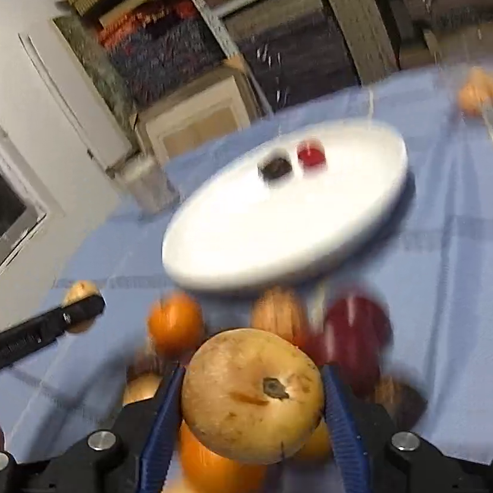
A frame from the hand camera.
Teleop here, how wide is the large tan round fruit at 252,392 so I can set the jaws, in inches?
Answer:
About 1.7 inches.
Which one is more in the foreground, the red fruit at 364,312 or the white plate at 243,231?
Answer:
It looks like the red fruit is nearer.
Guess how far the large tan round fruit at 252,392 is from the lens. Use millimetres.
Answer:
Maybe 105 millimetres.
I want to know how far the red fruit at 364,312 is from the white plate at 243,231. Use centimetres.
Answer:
About 20.8 centimetres apart.
